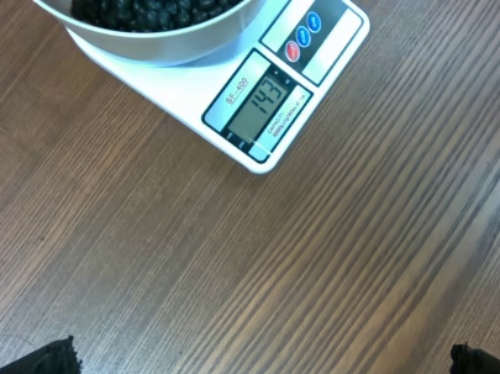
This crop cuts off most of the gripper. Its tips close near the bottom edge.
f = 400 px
**With depth held fixed, what translation aligns the gripper with the scale located at (243,94)? A rough figure will do.**
Left by 1 inch, up by 1 inch.

**What distance is the scale located at (243,94) from the camera at? A rough figure will do.**
11 inches.

**How far should you strafe to line up with the bowl located at (164,48)? A rough figure will do.**
Left by 2 inches.

**Find the distance between the bowl located at (164,48) and the camera. A rough figure will do.**
9 inches.

